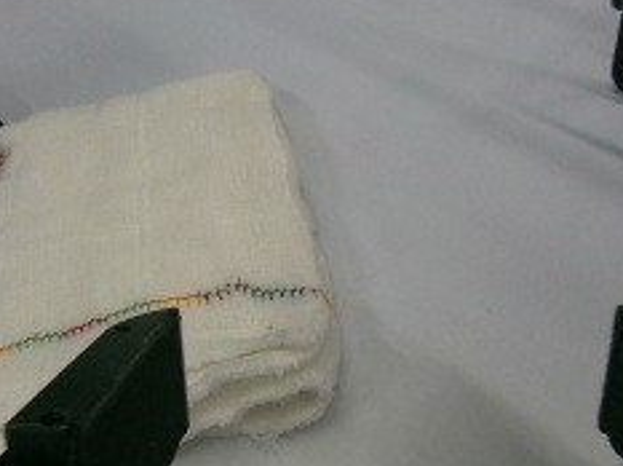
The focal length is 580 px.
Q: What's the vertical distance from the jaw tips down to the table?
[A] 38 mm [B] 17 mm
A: A
